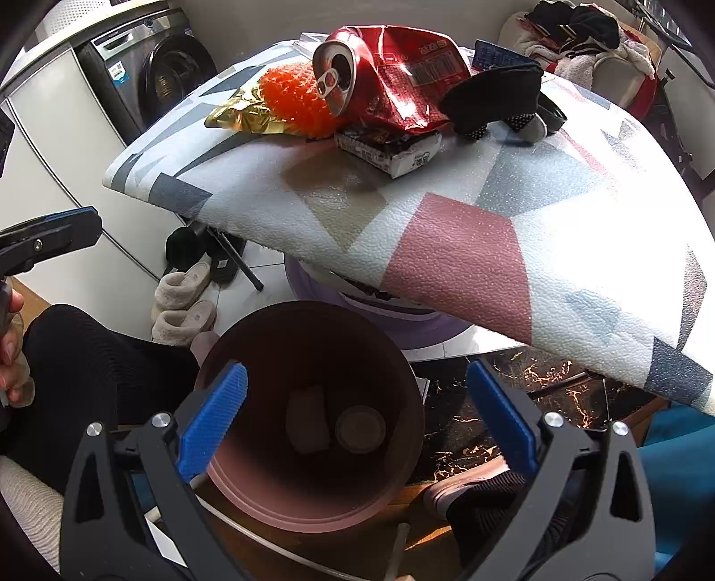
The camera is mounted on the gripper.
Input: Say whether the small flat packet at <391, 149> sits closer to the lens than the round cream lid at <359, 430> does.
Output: Yes
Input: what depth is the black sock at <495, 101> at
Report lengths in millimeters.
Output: About 130 millimeters from the camera.
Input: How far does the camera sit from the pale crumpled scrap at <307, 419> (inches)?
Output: Maybe 15.9 inches.
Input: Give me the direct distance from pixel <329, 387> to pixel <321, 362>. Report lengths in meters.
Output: They're about 0.053 meters apart.
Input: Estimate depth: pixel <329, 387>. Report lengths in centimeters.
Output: Approximately 43.9 centimeters.
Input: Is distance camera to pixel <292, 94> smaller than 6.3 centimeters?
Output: No
